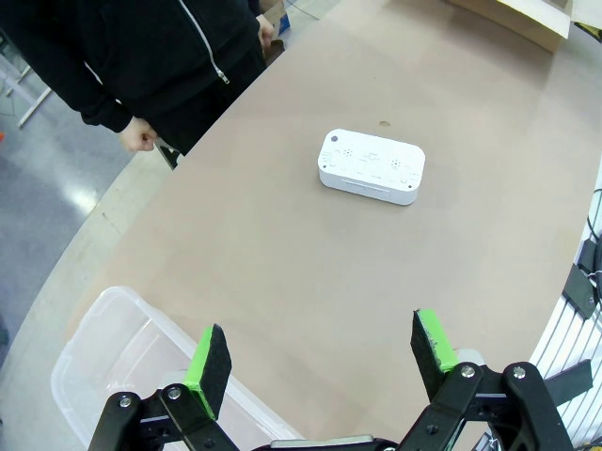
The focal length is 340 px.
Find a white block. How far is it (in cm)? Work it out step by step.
Position in the image: (372, 166)
Edge pixels: (319, 153), (422, 179)
Span in the image = √((422 − 319)² + (179 − 153)²) = 106 px
True span ≈ 13.8 cm
Distance from the camera = focal length × true span ÷ span in the image = 340 × 13.8 ÷ 106 = 44.3 cm
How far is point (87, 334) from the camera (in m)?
0.355
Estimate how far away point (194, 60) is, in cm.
54.1
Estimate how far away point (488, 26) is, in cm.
53.5
